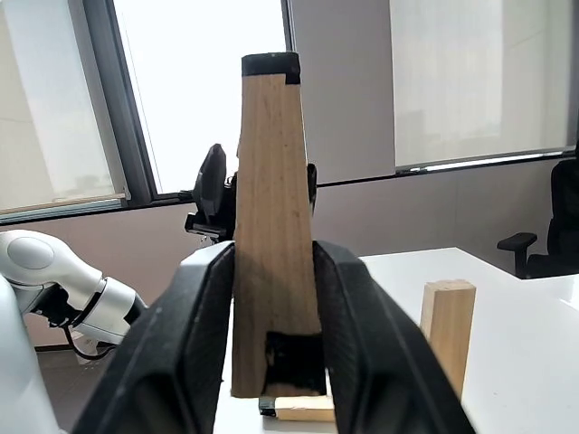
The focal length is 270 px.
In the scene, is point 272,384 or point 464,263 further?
point 464,263

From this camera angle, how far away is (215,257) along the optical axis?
0.084m

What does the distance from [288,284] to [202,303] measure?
3.9 centimetres

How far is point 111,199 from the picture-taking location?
154.6 centimetres

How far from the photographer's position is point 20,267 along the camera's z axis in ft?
1.052

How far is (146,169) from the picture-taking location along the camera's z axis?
5.059 feet

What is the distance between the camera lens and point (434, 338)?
22.9cm

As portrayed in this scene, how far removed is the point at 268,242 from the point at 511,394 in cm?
49.0

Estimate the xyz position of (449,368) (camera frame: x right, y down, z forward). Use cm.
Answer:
(14.1, 11.3, 23.0)

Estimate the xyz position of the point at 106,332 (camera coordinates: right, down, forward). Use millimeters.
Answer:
(-241, 137, 381)

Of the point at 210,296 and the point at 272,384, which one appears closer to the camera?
the point at 210,296

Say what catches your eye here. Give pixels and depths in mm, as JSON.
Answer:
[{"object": "wooden stick", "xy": [270, 226], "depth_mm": 105}]

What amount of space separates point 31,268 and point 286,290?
1.242ft

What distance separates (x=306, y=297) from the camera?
9.6cm

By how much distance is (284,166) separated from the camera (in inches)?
4.44

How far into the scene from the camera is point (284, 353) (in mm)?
93

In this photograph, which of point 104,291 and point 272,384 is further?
point 104,291
